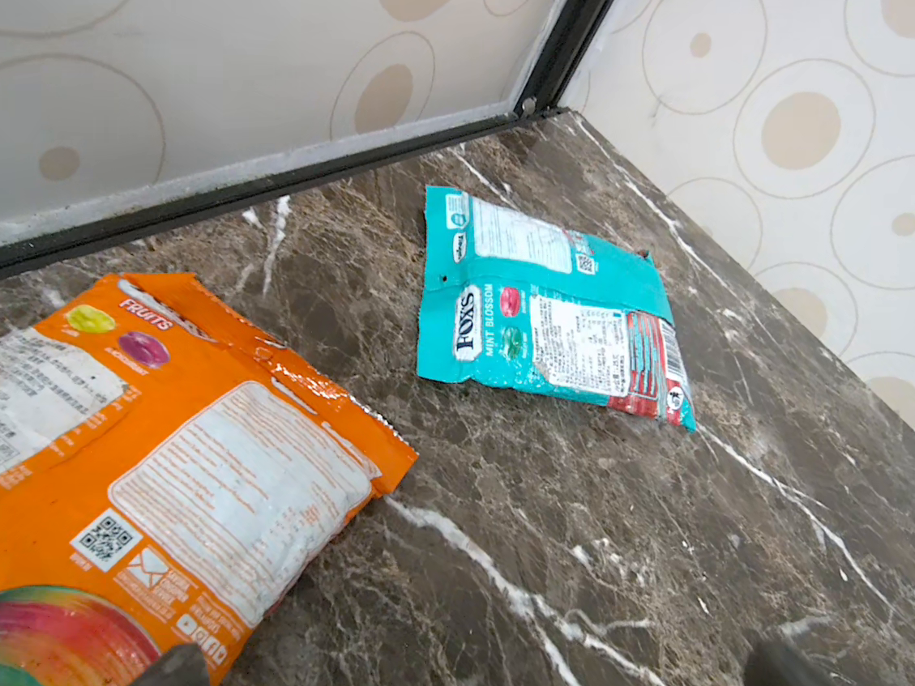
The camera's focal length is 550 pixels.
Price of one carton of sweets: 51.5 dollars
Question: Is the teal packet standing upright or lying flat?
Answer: Lying flat

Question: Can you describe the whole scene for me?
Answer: An orange packet and a teal Fox's packet lie on a dark brown surface with white marble-like veins. Behind them are pale walls or panels with a pattern of beige circles, and a black strip runs along the back edge.

Question: how far is the teal packet at (546, 304) in front of gripper along the direction its pointing
Answer in a sentence.
Answer: Only counting the approach direction, the teal packet at (546, 304) is forward of the fingertip plane by 21.8 centimeters.

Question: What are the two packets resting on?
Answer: A dark marble-patterned surface

Question: I'm aiming for the orange snack packet at (43, 487): left or right from here? Answer in a sentence.
Answer: With respect to the fingers, the orange snack packet at (43, 487) is located on the left.

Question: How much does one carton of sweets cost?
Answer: 51.5 dollars

Question: Is the teal packet at (546, 304) on the gripper's line, within 2.5 centimeters? Reply YES or NO.
Answer: NO

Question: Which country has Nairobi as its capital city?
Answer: Kenya

